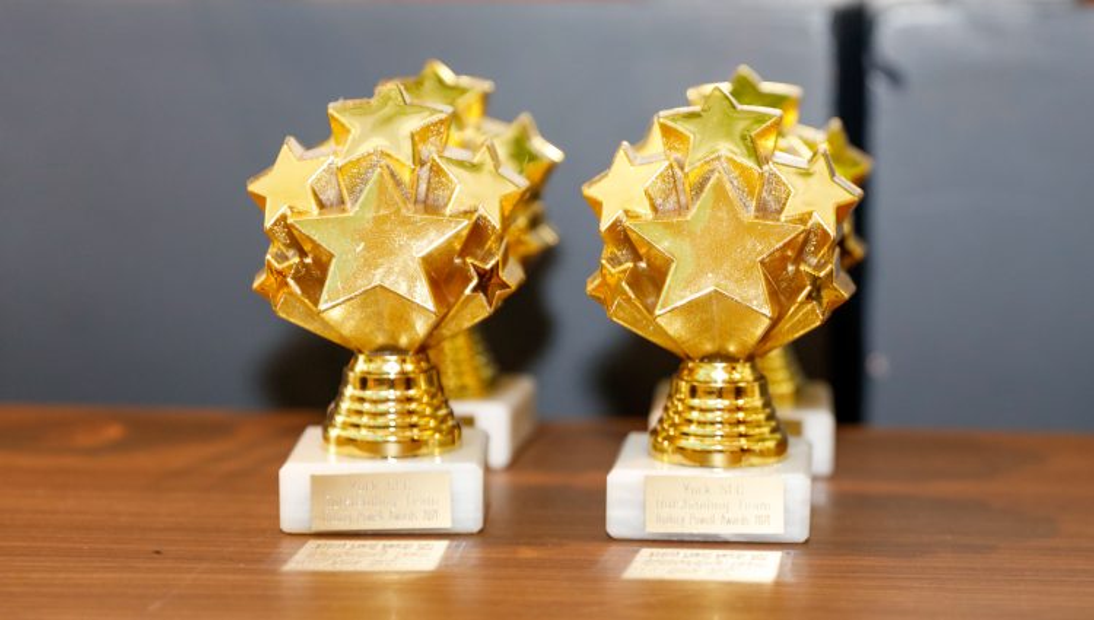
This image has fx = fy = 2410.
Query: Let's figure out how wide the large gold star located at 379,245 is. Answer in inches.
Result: 1.6 in
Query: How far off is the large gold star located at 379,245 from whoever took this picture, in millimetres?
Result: 649 mm
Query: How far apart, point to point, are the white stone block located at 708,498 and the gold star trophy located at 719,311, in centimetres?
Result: 5.2 cm
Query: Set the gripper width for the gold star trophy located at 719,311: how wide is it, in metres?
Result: 0.069 m
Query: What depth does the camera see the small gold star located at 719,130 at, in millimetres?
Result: 650 mm
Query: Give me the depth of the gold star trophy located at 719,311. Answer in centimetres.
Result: 64.1 cm
